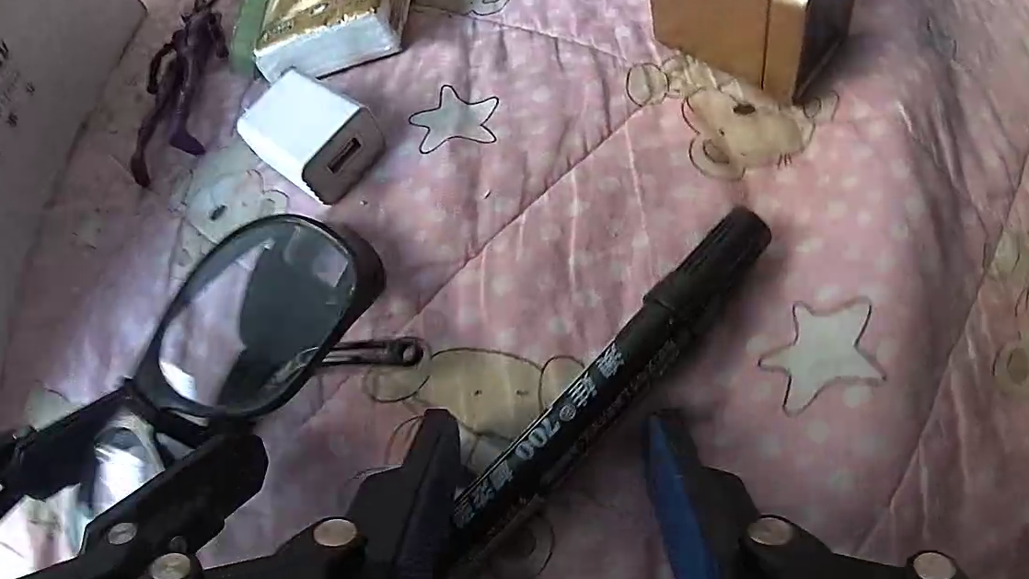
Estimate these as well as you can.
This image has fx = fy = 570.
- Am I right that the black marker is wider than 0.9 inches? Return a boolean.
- false
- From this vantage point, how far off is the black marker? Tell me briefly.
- Looks like 4.8 inches.
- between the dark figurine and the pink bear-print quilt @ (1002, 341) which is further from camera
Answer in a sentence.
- The dark figurine, it's more distant.
